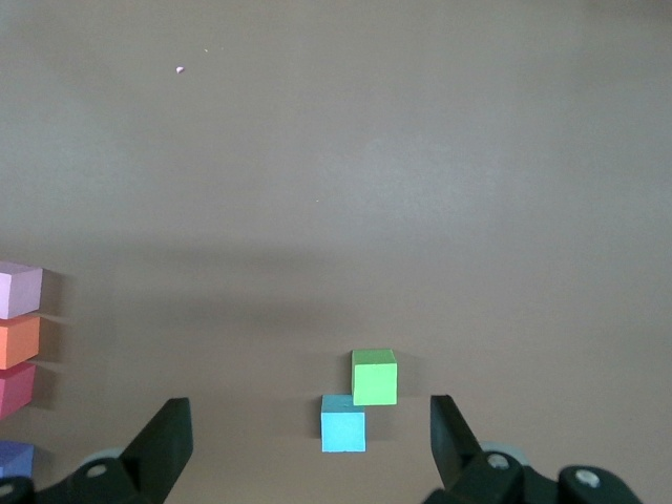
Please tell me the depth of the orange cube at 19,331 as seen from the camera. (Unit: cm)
56.7 cm

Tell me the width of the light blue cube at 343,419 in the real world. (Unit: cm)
6.0 cm

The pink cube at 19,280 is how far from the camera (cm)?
55.7 cm

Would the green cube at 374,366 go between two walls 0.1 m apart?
yes

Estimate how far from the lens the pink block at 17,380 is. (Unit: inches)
22.9 in

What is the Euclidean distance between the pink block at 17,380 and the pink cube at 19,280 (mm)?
149 mm

